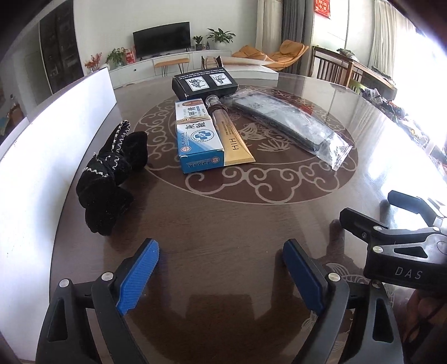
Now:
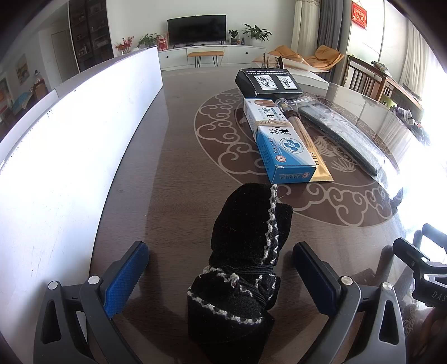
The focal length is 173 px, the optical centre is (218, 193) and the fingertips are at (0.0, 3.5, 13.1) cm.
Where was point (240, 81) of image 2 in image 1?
[175, 87]
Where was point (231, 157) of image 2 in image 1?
[155, 156]
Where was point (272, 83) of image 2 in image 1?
[204, 82]
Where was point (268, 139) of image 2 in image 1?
[180, 134]
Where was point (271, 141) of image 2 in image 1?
[182, 136]
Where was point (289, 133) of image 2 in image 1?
[205, 125]
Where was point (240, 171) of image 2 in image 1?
[160, 167]
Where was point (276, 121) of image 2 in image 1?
[196, 116]
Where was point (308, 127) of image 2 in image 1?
[240, 117]
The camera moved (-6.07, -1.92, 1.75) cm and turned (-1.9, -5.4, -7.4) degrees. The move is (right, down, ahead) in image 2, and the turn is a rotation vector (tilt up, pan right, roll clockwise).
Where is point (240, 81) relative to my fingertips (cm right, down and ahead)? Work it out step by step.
Match in image 1: (175, 87)
Lens distortion: too large to triangulate
Depth ≈ 22.7 cm
Right of the camera ≈ 3.4 cm
Down from the camera ≈ -17.6 cm
From the fingertips = (right, down, depth) − fingertips = (3.4, -17.6, 22.7) − (0.0, 3.5, 13.1) = (3.4, -21.1, 9.6) cm
If I closed now, would that point be between the fingertips? no
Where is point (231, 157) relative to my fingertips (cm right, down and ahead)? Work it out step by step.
Match in image 1: (155, 156)
Lens distortion: too large to triangulate
Depth ≈ 17.1 cm
Right of the camera = (x − centre x) × depth ÷ focal length = (231 − 218) × 17.1 ÷ 173 = 1.3 cm
Down from the camera = (y − centre y) × depth ÷ focal length = (157 − 193) × 17.1 ÷ 173 = -3.6 cm
From the fingertips = (right, down, depth) − fingertips = (1.3, -3.6, 17.1) − (0.0, 3.5, 13.1) = (1.3, -7.1, 4.0) cm
If I closed now, would that point be between the fingertips? no
